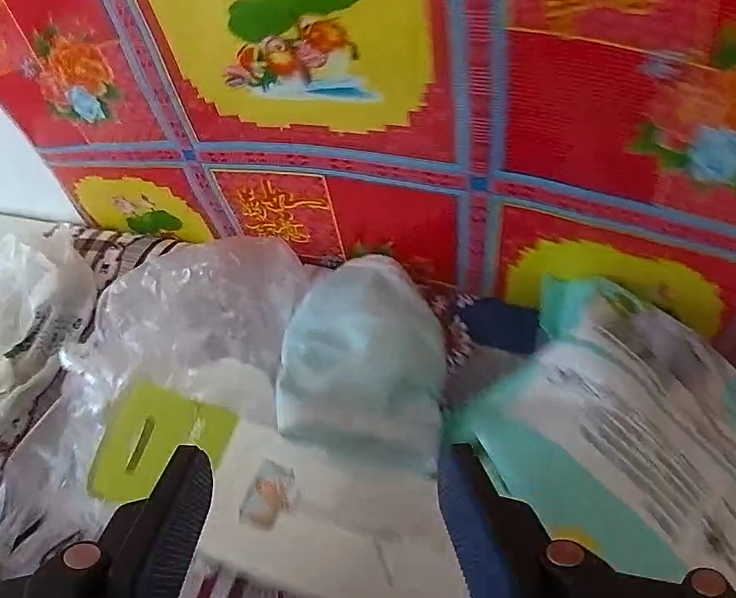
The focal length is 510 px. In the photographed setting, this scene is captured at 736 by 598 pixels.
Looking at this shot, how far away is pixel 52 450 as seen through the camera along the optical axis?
0.701ft

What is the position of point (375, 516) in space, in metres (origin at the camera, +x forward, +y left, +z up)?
(0.159, -0.003, -0.072)

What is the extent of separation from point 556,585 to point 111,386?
0.215 m

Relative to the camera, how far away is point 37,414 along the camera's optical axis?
255 millimetres

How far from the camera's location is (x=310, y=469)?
0.555ft

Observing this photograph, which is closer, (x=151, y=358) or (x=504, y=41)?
(x=504, y=41)

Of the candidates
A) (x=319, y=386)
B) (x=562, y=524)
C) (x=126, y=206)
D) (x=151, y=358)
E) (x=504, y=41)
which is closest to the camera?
(x=562, y=524)

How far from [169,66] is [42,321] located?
0.173m

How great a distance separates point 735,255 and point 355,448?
17.8 cm

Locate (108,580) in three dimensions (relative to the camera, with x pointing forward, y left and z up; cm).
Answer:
(6.6, 4.1, -4.5)

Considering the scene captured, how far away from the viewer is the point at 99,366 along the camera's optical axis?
22.5 cm

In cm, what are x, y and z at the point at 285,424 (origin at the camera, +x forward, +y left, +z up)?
(17.9, 2.9, -4.5)

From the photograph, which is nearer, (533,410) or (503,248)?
(533,410)

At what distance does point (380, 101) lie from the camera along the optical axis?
0.192 meters

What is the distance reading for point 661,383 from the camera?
0.163 m

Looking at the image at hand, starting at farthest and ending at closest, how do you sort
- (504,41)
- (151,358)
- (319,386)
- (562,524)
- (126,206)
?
(126,206), (151,358), (319,386), (504,41), (562,524)

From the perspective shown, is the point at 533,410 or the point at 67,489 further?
the point at 67,489

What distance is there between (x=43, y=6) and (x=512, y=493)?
0.283 meters

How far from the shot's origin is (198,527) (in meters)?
0.099

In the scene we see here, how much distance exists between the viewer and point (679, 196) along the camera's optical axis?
173mm

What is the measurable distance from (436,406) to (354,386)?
0.031 m

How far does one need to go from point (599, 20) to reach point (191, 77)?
6.69 inches

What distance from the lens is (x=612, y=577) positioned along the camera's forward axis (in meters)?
0.068
